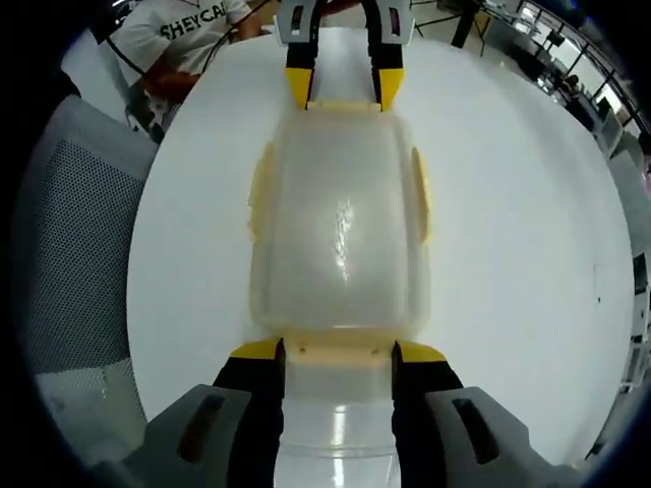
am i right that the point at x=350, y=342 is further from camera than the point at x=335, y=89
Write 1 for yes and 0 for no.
0
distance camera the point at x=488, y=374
11.2 cm.
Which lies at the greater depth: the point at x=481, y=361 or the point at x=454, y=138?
The point at x=454, y=138.
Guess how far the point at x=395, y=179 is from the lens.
14.7 cm.
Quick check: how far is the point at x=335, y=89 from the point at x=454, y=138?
12.5 cm.
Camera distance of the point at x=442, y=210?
14.2 cm.
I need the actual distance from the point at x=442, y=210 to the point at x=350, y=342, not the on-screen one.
11.0 cm.
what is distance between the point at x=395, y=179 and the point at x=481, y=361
15.2 cm.
